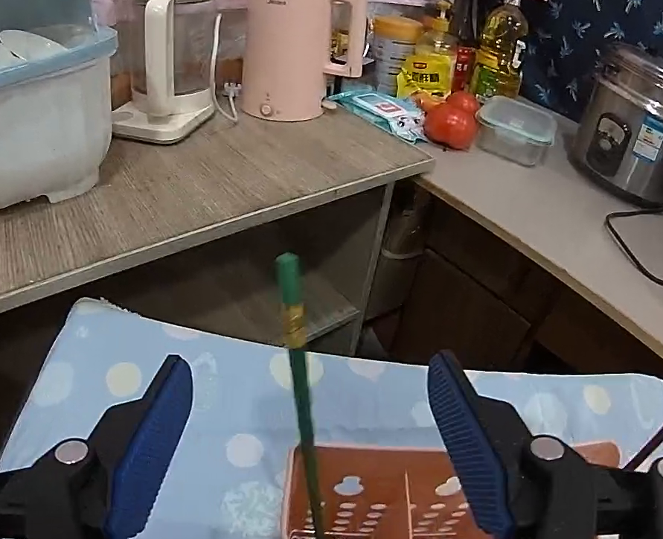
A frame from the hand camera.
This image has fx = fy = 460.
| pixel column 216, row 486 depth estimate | 32.0 cm |
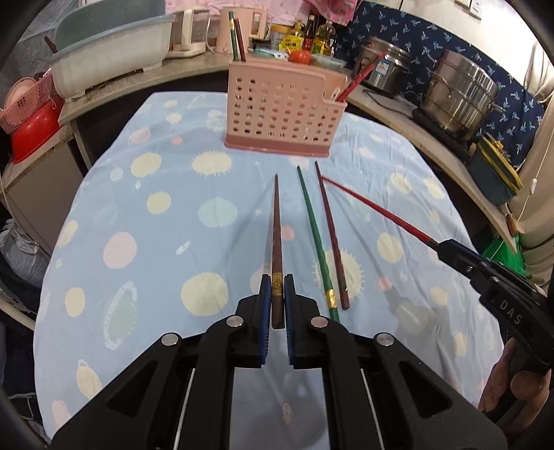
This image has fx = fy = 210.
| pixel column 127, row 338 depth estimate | 14.3 cm |
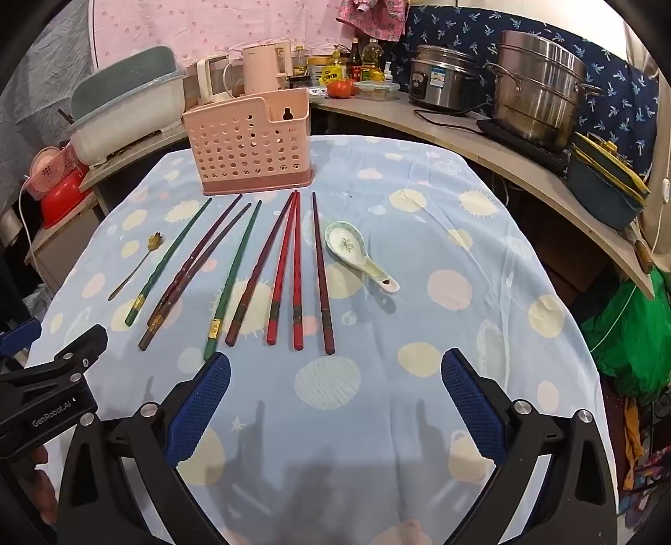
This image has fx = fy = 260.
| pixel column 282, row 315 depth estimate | 22.5 cm |
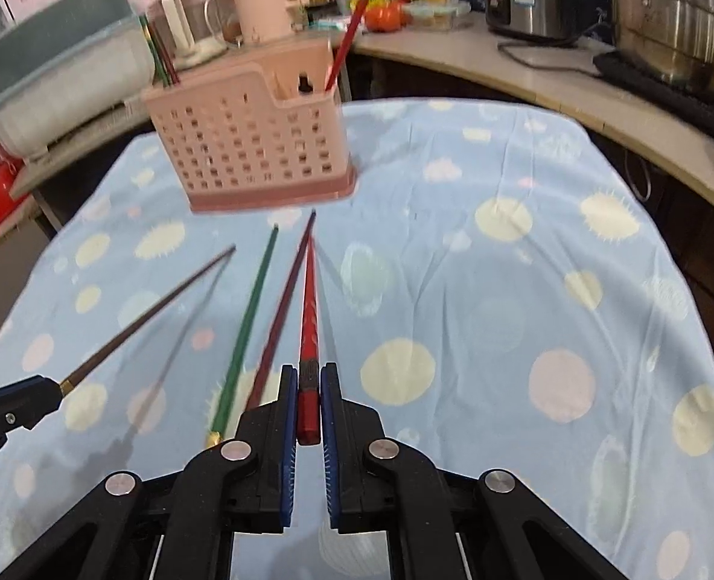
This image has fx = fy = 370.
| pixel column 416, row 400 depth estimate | 21.9 cm |
